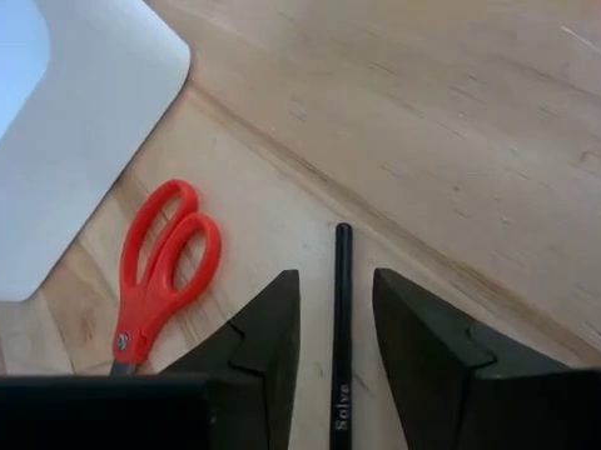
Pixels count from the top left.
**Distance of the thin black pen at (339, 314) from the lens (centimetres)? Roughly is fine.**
12 centimetres

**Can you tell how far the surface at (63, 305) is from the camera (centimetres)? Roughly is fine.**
21 centimetres

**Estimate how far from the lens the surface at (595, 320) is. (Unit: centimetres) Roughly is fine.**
9 centimetres

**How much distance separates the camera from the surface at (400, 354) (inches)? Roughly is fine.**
4 inches

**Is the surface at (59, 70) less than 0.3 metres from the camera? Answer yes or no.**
yes

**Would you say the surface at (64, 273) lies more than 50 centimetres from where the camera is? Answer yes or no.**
no

